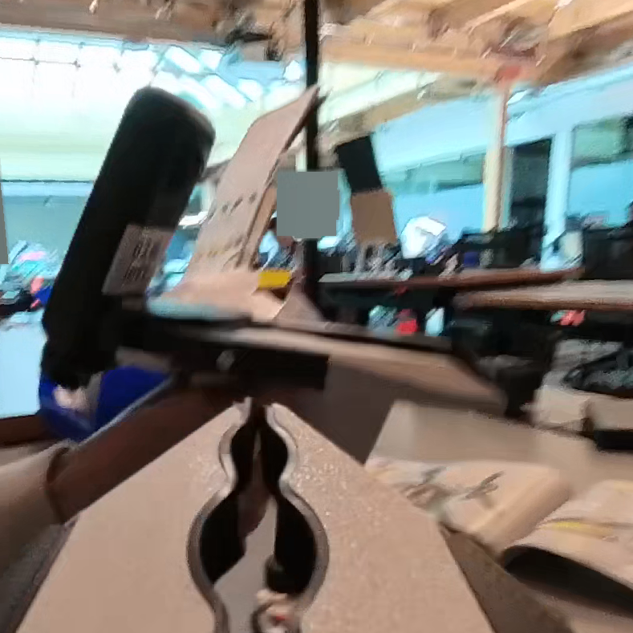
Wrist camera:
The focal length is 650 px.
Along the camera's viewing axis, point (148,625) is 7cm out.
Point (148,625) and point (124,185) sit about 22cm from each other.
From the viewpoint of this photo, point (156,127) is 26cm away.
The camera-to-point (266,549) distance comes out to 40cm.
